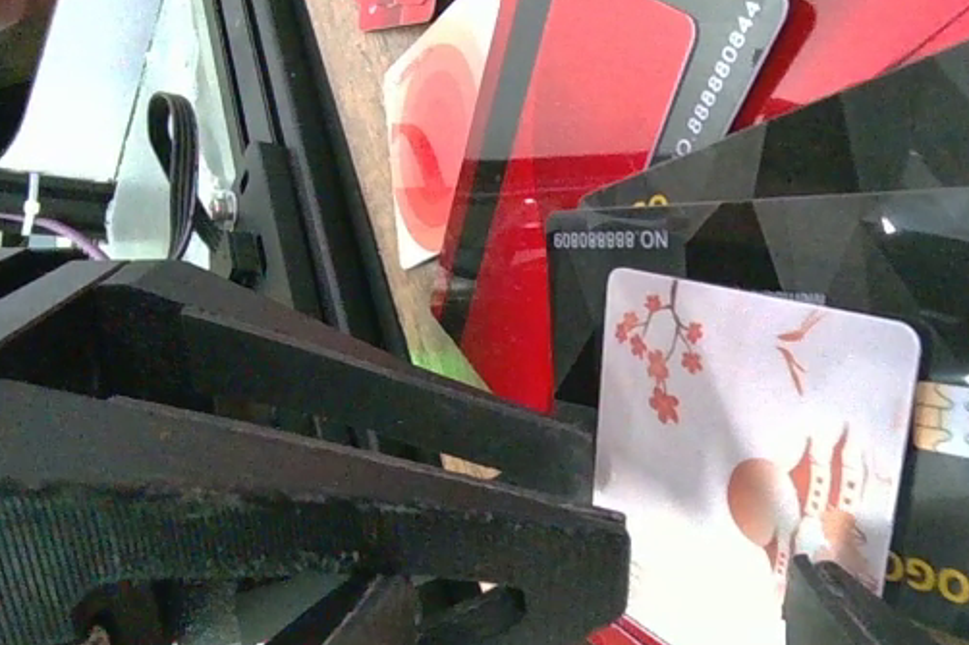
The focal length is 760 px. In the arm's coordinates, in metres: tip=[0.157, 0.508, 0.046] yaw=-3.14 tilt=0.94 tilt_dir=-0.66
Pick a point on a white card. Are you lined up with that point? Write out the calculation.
White card: at (753, 416)
Going straight down, the gripper lands at: (634, 597)
Error right in the image ≈ 0.006 m
Error up in the image ≈ 0.024 m
Image right, in the arm's axes = (cos(yaw), sin(yaw)) = (cos(-3.14), sin(-3.14)) = (-1.000, -0.002)
Image up, in the arm's axes = (-sin(yaw), cos(yaw)) = (0.002, -1.000)
Move = error right * image right + error up * image up = 0.006 * (-1.000, -0.002) + 0.024 * (0.002, -1.000) = (-0.006, -0.024) m
Goal = tip + move = (0.157, 0.508) + (-0.006, -0.024) = (0.151, 0.484) m
Length of the move = sqrt((-0.006)^2 + (-0.024)^2) = 0.025 m
Lined up (within 0.02 m)? 0.025 >= 0.02, so no
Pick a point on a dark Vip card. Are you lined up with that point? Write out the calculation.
Dark Vip card: at (968, 265)
Going straight down, the gripper lands at: (634, 597)
Error right in the image ≈ 0.037 m
Error up in the image ≈ 0.042 m
Image right, in the arm's axes = (cos(yaw), sin(yaw)) = (cos(-3.14), sin(-3.14)) = (-1.000, -0.002)
Image up, in the arm's axes = (-sin(yaw), cos(yaw)) = (0.002, -1.000)
Move = error right * image right + error up * image up = 0.037 * (-1.000, -0.002) + 0.042 * (0.002, -1.000) = (-0.037, -0.042) m
Goal = tip + move = (0.157, 0.508) + (-0.037, -0.042) = (0.120, 0.466) m
Length of the move = sqrt((-0.037)^2 + (-0.042)^2) = 0.056 m
Lined up (within 0.02 m)? 0.056 >= 0.02, so no
